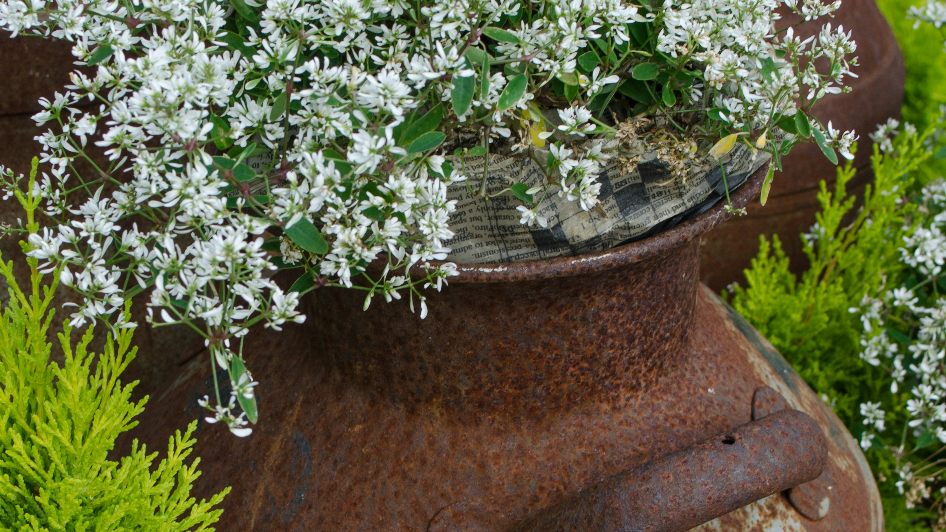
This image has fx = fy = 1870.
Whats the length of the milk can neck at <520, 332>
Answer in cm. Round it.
17

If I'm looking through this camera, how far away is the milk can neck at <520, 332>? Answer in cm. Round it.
85

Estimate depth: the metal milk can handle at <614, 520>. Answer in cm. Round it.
79

